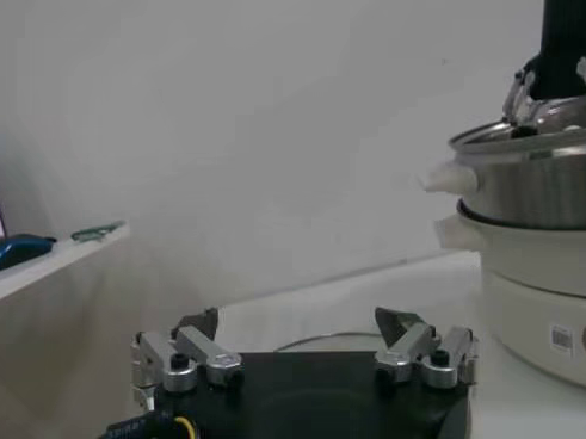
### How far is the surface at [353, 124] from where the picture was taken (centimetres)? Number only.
69.7

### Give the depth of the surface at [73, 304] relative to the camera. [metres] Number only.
0.842

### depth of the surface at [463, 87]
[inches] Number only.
26.1

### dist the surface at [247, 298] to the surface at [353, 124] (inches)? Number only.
15.4

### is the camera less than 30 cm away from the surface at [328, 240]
Nope.

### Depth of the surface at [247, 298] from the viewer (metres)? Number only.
0.790

